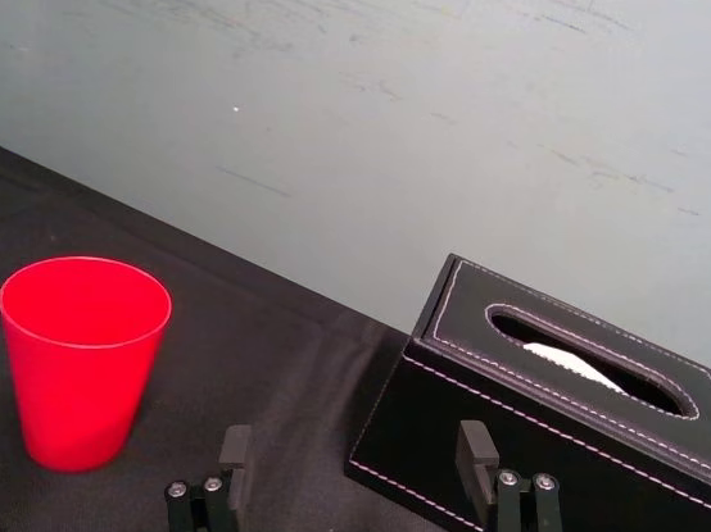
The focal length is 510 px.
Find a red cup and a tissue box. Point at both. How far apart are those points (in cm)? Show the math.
Red cup: pixel (82, 358), depth ≈ 18.1 cm
Tissue box: pixel (556, 418), depth ≈ 21.9 cm
Offset across the image ≈ 19.1 cm
Depth offset = 21.9 − 18.1 = 3.8 cm
Total distance = √(offset across the image² + depth offset²) = √(19.1² + 3.8²) = 19.5 cm
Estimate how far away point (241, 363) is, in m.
0.324
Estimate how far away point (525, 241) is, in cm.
64.0
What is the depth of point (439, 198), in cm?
65.2
